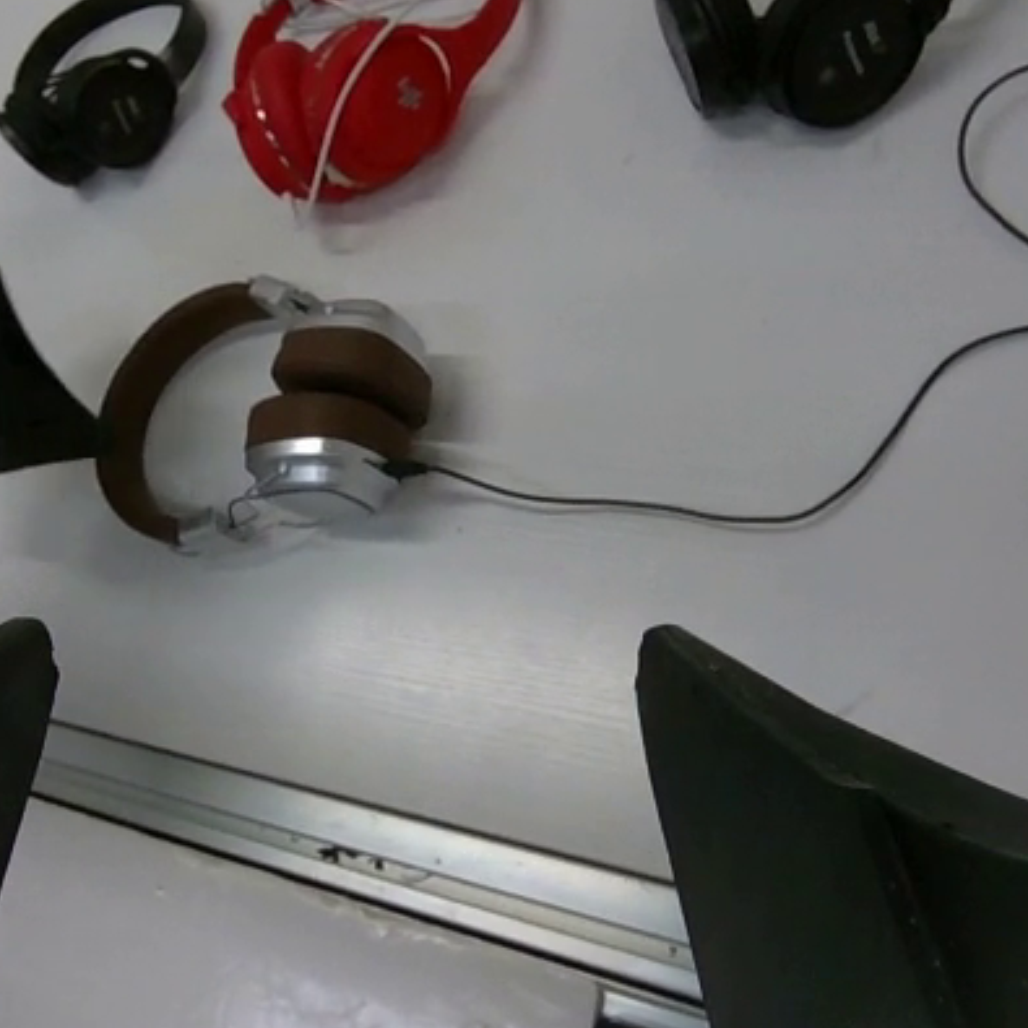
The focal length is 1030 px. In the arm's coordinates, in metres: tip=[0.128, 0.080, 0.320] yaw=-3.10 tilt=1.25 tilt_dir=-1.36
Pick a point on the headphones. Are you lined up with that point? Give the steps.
Headphones: at (834, 50)
Going straight down, the gripper lands at: (720, 794)
Gap right in the picture: about 0.088 m
Gap up in the picture: about 0.307 m
Picture right, in the arm's axes = (cos(yaw), sin(yaw)) = (cos(-3.10), sin(-3.10)) = (-0.999, -0.042)
Picture up, in the arm's axes = (-sin(yaw), cos(yaw)) = (0.042, -0.999)
Move = gap right * picture right + gap up * picture up = 0.088 * (-0.999, -0.042) + 0.307 * (0.042, -0.999) = (-0.075, -0.310) m
New position = tip + move = (0.128, 0.080) + (-0.075, -0.310) = (0.053, -0.230) m
Distance to move = sqrt((-0.075)^2 + (-0.310)^2) = 0.319 m
Lined up (within 0.02 m)? 0.319 >= 0.02, so no
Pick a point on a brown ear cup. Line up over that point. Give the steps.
Brown ear cup: at (365, 365)
Going straight down, the gripper lands at: (720, 794)
Gap right in the picture: about -0.129 m
Gap up in the picture: about 0.193 m
Picture right, in the arm's axes = (cos(yaw), sin(yaw)) = (cos(-3.10), sin(-3.10)) = (-0.999, -0.042)
Picture up, in the arm's axes = (-sin(yaw), cos(yaw)) = (0.042, -0.999)
Move = gap right * picture right + gap up * picture up = -0.129 * (-0.999, -0.042) + 0.193 * (0.042, -0.999) = (0.137, -0.187) m
New position = tip + move = (0.128, 0.080) + (0.137, -0.187) = (0.265, -0.107) m
Distance to move = sqrt(0.137^2 + (-0.187)^2) = 0.232 m
Lined up before the move (within 0.02 m)? 0.232 >= 0.02, so no
